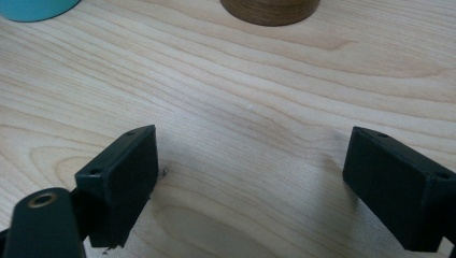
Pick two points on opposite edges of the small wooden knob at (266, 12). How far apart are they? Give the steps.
True size: about 5.1 cm
Edge pixels: (230, 12), (312, 12)
Size in the image = 312 - 230 = 82 px
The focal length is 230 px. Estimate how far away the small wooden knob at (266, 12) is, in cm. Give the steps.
Distance from the camera = focal length * true size / size in the image = 230 * 5.1 / 82 = 14.3 cm
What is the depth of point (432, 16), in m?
0.15
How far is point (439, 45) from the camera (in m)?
0.14
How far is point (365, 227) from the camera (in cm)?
9.0
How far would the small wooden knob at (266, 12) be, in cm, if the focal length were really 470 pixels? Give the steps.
Distance from the camera = focal length * true size / size in the image = 470 * 5.1 / 82 = 29.2 cm
